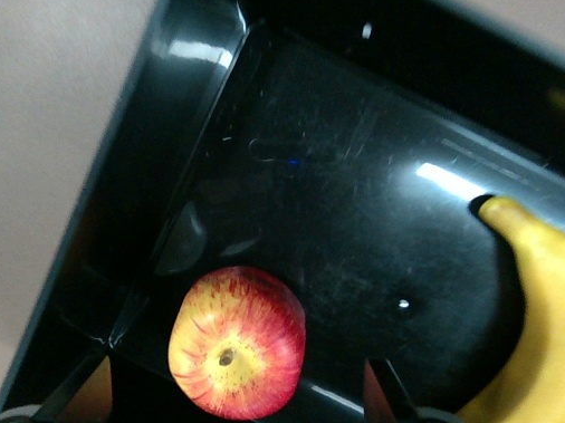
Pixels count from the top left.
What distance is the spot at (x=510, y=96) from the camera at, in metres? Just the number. 0.185
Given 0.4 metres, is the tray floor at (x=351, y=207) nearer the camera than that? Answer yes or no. Yes
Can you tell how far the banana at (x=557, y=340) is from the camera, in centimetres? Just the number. 22.4
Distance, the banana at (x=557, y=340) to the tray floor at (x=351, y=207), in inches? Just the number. 4.9
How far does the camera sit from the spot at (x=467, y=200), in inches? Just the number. 9.7
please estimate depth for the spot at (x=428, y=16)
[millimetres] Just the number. 152
